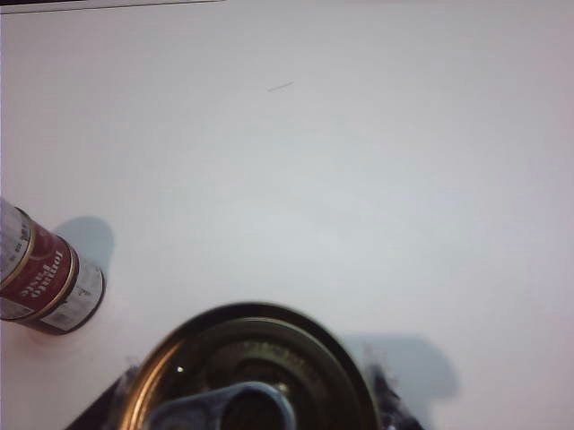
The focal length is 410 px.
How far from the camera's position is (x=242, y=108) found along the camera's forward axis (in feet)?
1.101

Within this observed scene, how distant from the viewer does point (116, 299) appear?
0.267m

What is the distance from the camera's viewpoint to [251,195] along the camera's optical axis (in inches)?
11.48

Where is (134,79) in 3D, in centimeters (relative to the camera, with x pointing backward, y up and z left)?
(-37.4, 12.3, 14.4)

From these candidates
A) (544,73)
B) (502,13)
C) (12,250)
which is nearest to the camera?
(12,250)

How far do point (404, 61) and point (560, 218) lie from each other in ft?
0.556

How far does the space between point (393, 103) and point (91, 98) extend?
0.266m

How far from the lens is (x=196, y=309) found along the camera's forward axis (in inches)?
10.02

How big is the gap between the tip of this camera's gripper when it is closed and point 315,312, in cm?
15.0

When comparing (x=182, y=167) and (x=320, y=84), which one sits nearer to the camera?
(x=182, y=167)

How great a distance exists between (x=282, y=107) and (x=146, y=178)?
12.0 cm

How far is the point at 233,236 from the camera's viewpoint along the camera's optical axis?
0.910ft

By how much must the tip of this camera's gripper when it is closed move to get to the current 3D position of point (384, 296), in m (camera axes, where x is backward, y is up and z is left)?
(-0.145, -0.012, -0.063)

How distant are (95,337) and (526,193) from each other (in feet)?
0.938

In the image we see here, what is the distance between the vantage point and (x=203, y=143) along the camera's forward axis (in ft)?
1.059

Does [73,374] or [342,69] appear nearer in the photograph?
[73,374]

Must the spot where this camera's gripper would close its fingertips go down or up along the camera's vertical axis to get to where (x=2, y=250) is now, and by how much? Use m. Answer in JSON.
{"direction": "up", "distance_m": 0.020}

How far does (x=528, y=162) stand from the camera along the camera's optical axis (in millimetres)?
271

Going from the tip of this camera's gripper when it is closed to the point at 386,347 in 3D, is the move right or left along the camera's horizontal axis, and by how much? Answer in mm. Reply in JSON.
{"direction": "right", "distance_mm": 61}

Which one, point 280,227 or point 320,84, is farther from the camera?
point 320,84

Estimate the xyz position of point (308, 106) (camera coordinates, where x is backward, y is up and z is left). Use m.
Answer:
(-0.326, 0.086, -0.013)

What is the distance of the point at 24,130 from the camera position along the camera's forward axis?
0.363 m

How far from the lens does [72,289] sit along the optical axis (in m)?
0.241

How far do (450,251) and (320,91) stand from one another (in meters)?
0.165

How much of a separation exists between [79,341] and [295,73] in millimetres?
257

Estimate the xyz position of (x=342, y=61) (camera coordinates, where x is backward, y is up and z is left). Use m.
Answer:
(-0.346, 0.129, -0.042)

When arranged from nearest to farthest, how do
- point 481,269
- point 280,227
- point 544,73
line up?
point 481,269
point 280,227
point 544,73
